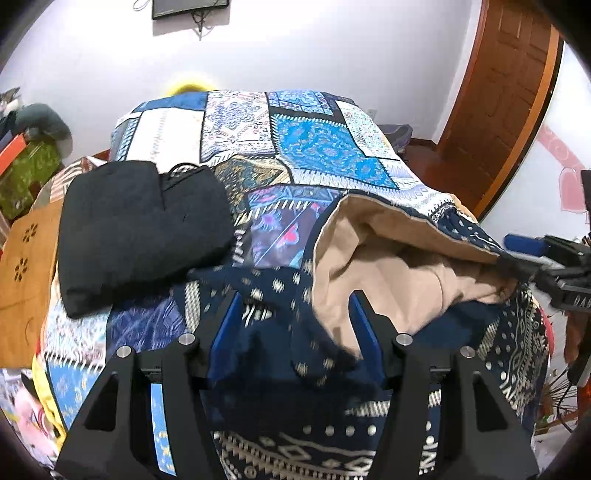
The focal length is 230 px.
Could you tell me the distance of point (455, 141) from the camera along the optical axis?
1.532m

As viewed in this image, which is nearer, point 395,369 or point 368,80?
point 395,369

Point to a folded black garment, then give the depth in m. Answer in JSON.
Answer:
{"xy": [136, 225], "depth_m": 0.205}

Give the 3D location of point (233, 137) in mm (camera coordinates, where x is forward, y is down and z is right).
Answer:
(461, -227, -140)

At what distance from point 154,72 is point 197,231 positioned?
1.248m

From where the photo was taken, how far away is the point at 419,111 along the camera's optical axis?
1523 mm

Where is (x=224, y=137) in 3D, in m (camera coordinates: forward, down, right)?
(0.455, -0.224, -0.159)

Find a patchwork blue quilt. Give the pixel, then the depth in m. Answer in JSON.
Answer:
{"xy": [314, 148], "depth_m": 0.498}

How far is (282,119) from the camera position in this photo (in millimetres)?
509

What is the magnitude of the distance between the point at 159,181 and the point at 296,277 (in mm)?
271

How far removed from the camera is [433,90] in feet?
4.440

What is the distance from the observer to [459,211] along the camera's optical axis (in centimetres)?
35.9

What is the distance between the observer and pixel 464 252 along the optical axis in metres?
0.177

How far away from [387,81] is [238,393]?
1.818 meters

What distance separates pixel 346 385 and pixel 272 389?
2.69 inches

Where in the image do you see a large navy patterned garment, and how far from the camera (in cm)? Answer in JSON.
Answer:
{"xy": [288, 372], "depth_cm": 17.8}

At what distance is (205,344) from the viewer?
0.241 feet

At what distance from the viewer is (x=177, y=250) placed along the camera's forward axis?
202mm

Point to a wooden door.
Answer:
(502, 99)

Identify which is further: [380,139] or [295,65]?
[295,65]

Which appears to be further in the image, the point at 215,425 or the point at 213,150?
the point at 213,150
